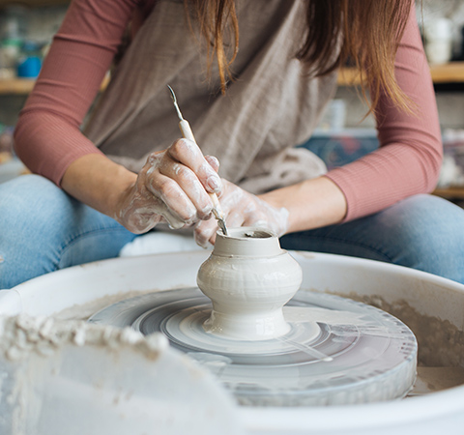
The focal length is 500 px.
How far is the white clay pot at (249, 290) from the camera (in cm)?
63.4
